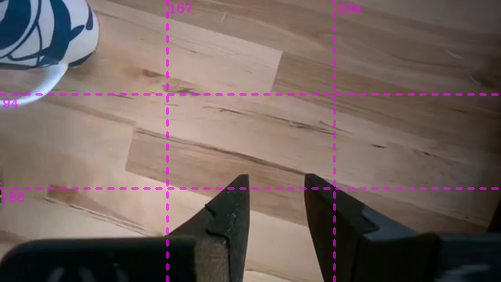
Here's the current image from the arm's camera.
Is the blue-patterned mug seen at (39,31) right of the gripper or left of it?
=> left
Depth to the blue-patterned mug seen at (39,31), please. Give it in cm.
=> Close to 15.0 centimetres.
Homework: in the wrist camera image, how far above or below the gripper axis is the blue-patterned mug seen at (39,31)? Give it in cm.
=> Target offset 6.4 centimetres up.
